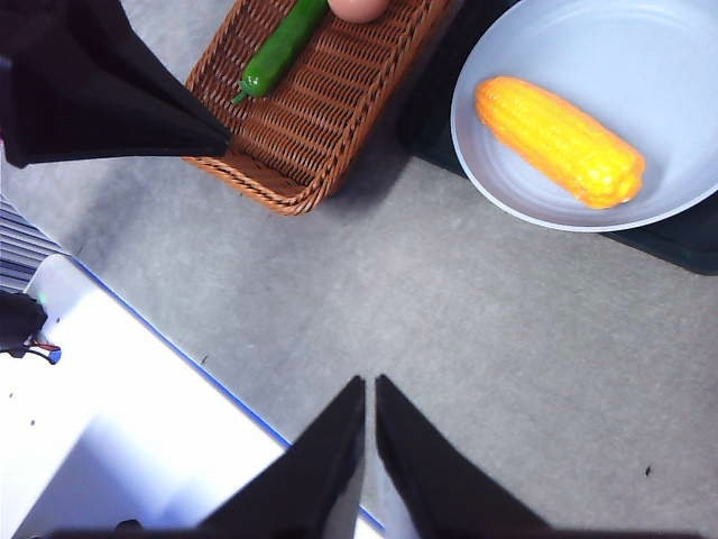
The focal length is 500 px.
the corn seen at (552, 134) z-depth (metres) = 0.324
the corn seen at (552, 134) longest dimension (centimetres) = 13.2
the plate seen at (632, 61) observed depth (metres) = 0.358
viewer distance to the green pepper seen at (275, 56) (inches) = 18.1
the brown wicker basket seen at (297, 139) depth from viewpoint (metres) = 0.457
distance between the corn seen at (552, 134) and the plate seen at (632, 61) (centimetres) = 9.7
